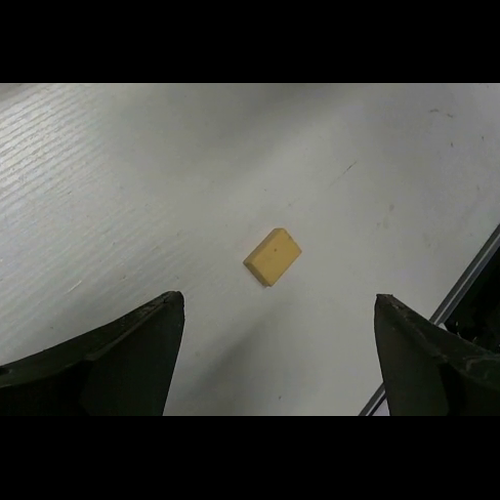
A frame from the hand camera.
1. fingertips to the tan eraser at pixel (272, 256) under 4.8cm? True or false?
false
